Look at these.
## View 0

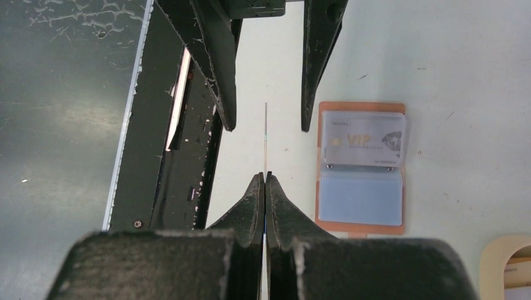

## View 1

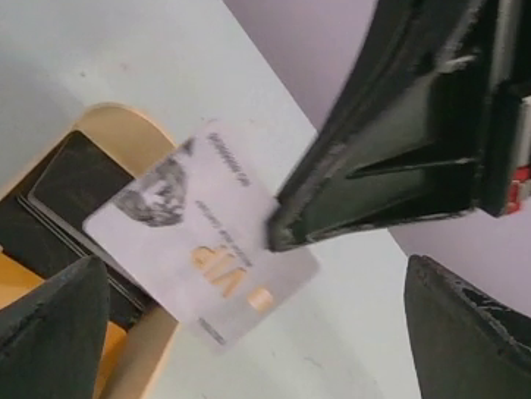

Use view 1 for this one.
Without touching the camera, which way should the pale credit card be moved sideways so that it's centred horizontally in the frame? Right.
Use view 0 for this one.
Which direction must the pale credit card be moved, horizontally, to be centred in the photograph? Left.
